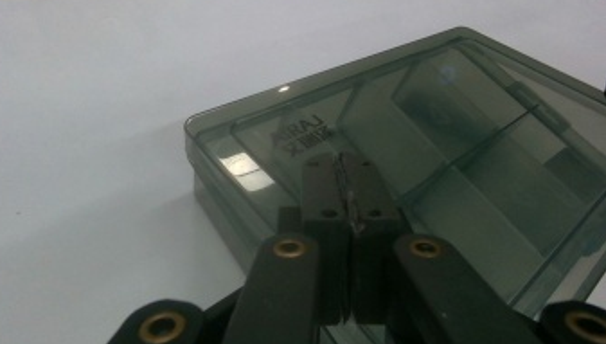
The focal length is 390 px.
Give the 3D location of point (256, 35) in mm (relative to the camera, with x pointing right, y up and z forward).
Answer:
(-32, 94, 265)

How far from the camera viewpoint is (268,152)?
0.539 ft

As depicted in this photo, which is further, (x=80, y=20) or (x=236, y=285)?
(x=80, y=20)

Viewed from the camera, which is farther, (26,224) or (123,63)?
(123,63)

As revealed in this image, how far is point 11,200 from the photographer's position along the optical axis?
0.161m

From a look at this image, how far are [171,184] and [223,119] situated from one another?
1.74 inches

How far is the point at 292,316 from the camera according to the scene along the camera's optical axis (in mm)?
56

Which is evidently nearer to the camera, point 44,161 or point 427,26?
point 44,161

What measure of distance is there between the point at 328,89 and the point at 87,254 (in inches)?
5.17

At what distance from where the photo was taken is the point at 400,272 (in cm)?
6.9

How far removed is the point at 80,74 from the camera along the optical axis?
0.678 ft

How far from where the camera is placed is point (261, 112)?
0.175 metres

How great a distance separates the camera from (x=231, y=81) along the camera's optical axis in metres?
0.233

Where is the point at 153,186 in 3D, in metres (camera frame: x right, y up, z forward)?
(-0.070, -0.007, 0.182)

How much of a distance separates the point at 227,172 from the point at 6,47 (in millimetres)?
155

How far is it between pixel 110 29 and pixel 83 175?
10.5cm

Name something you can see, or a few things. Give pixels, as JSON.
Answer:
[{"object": "lid", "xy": [306, 132]}]

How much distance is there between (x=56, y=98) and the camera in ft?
0.638
